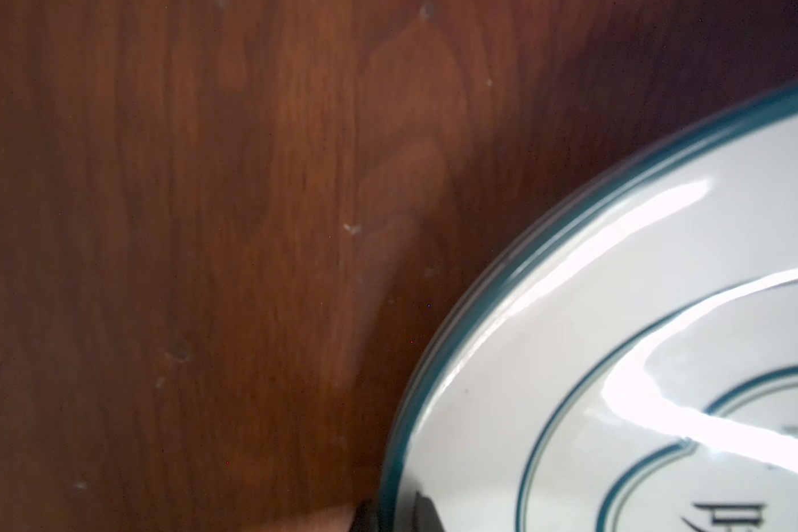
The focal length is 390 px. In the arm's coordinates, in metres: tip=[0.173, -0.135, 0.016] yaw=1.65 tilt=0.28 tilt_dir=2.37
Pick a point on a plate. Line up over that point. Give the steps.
Plate: pixel (674, 422)
Where the gripper would land: (393, 520)
Error right in the image ~ 0.067 m
Error up in the image ~ 0.022 m
Image right, in the arm's axes = (cos(yaw), sin(yaw)) = (cos(1.65), sin(1.65)) = (-0.079, 0.997)
Image up, in the arm's axes = (-sin(yaw), cos(yaw)) = (-0.997, -0.079)
Move = error right * image right + error up * image up = 0.067 * (-0.079, 0.997) + 0.022 * (-0.997, -0.079) = (-0.027, 0.065) m
Goal = tip + move = (0.173, -0.135) + (-0.027, 0.065) = (0.146, -0.070) m
Length of the move = sqrt((-0.027)**2 + 0.065**2) = 0.070 m
Already lined up (within 0.02 m)? 0.070 >= 0.02, so no
